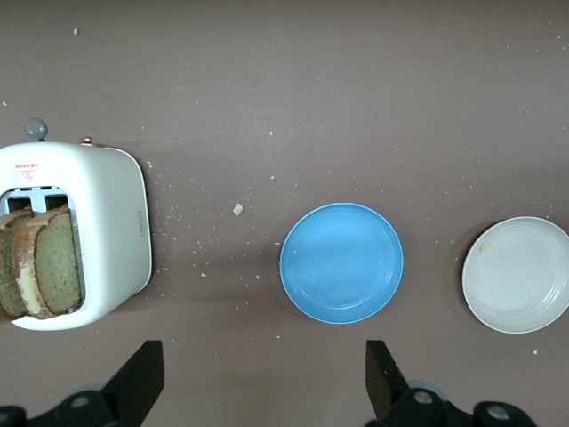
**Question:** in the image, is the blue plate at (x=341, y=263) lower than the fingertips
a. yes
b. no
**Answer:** b. no

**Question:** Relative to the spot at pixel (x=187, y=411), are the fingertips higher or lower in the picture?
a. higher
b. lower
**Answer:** a. higher

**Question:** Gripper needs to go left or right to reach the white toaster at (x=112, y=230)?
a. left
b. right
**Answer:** a. left

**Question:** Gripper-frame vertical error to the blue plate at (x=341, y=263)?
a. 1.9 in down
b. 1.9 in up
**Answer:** a. 1.9 in down

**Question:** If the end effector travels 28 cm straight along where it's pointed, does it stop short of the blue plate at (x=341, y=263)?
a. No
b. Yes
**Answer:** b. Yes

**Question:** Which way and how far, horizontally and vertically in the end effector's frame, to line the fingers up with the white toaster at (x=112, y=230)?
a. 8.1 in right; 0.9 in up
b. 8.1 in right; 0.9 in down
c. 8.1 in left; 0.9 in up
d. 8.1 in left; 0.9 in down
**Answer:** c. 8.1 in left; 0.9 in up

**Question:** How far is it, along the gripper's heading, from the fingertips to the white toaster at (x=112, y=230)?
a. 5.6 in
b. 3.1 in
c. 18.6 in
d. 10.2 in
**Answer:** d. 10.2 in

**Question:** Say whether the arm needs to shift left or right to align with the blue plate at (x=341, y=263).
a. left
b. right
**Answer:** b. right

